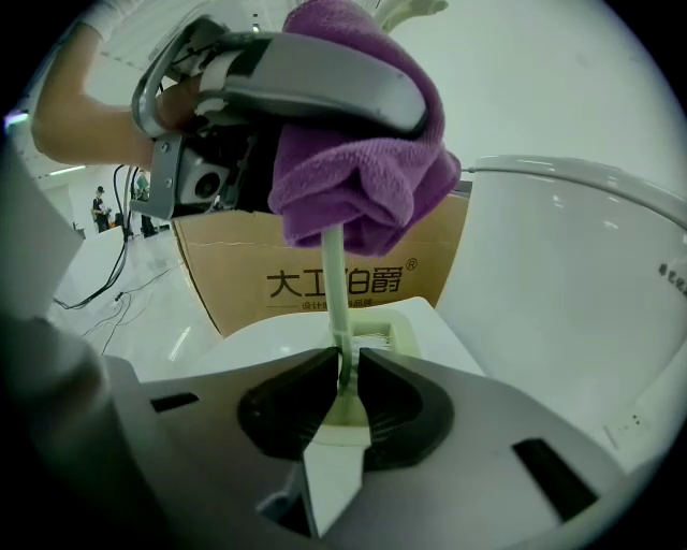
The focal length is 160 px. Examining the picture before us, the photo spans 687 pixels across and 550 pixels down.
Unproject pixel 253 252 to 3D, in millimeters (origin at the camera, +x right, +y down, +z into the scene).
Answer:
(-209, -40, 338)

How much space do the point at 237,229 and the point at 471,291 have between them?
47.8 centimetres

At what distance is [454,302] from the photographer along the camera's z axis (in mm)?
286

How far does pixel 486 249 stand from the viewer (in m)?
0.206

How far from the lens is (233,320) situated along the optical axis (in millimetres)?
426

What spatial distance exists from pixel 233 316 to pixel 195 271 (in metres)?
0.170

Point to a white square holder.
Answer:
[386,328]

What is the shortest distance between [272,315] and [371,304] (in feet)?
0.955

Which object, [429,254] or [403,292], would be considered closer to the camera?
[429,254]

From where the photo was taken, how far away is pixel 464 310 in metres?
0.257

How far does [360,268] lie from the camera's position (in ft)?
1.329

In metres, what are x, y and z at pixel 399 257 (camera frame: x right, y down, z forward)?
(0.140, -0.034, 0.400)

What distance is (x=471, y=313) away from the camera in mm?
239

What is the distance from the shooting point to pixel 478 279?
0.227m

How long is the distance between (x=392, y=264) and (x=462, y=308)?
0.645ft

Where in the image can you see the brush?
[335,281]

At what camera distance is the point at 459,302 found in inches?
10.64

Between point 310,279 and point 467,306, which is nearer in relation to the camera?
point 467,306

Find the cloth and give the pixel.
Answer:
(360, 183)

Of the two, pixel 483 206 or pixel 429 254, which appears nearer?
pixel 483 206
